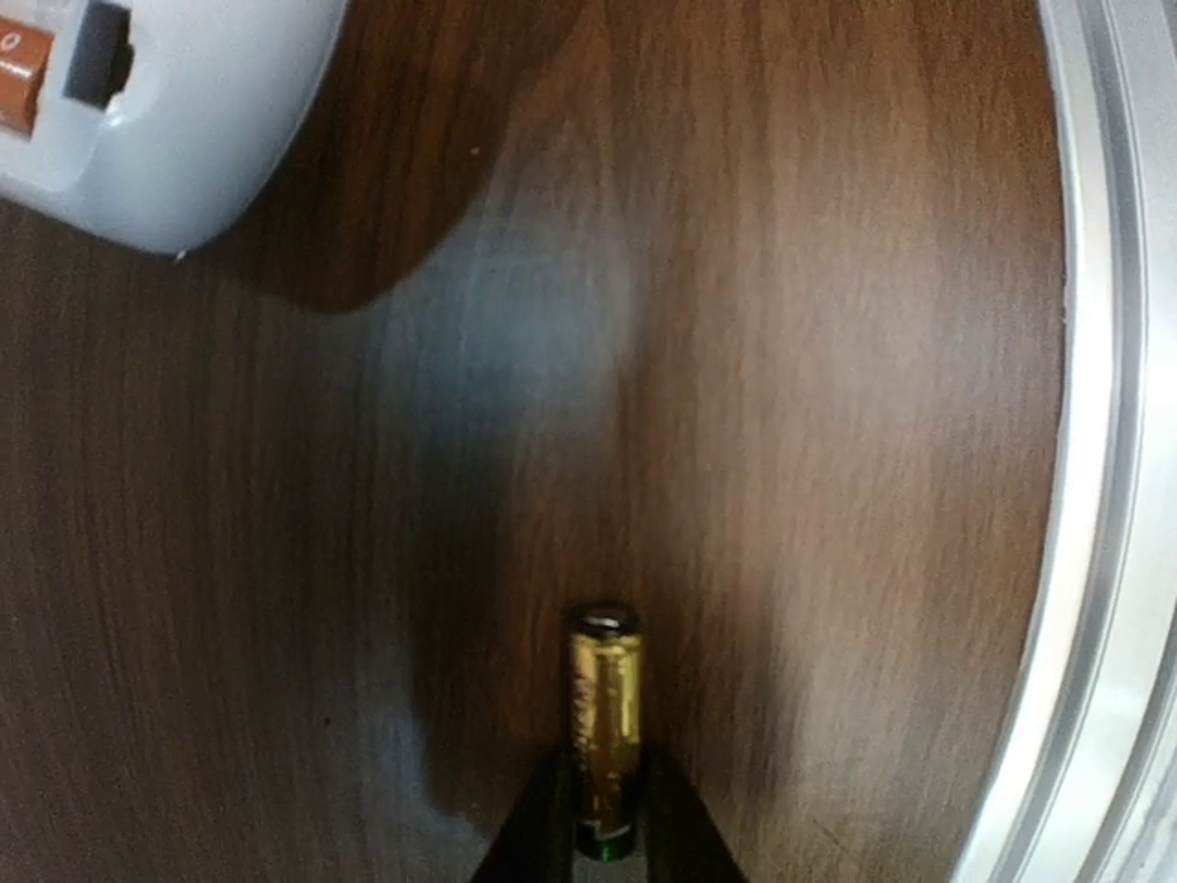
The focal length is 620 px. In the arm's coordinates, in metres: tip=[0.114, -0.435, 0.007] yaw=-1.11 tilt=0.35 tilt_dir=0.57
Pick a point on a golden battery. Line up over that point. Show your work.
Golden battery: pixel (602, 751)
Going straight down, the gripper lands at: (611, 781)
Offset right in the image ~ -0.001 m
Offset up in the image ~ 0.008 m
Image right, in the arm's axes = (cos(yaw), sin(yaw)) = (cos(-1.11), sin(-1.11)) = (0.445, -0.896)
Image up, in the arm's axes = (-sin(yaw), cos(yaw)) = (0.896, 0.445)
Move = offset right * image right + offset up * image up = -0.001 * (0.445, -0.896) + 0.008 * (0.896, 0.445) = (0.007, 0.004) m
New position = tip + move = (0.114, -0.435) + (0.007, 0.004) = (0.121, -0.431) m
Length of the move = sqrt(0.007**2 + 0.004**2) = 0.008 m
Already lined up (within 0.02 m)? 0.008 < 0.02, so yes
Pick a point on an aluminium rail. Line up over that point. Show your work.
Aluminium rail: pixel (1085, 554)
Going straight down, the gripper lands at: (611, 781)
Offset right in the image ~ 0.085 m
Offset up in the image ~ 0.037 m
Image right, in the arm's axes = (cos(yaw), sin(yaw)) = (cos(-1.11), sin(-1.11)) = (0.445, -0.896)
Image up, in the arm's axes = (-sin(yaw), cos(yaw)) = (0.896, 0.445)
Move = offset right * image right + offset up * image up = 0.085 * (0.445, -0.896) + 0.037 * (0.896, 0.445) = (0.071, -0.060) m
New position = tip + move = (0.114, -0.435) + (0.071, -0.060) = (0.185, -0.495) m
Length of the move = sqrt(0.071**2 + (-0.060)**2) = 0.093 m
Already lined up (within 0.02 m)? 0.093 >= 0.02, so no
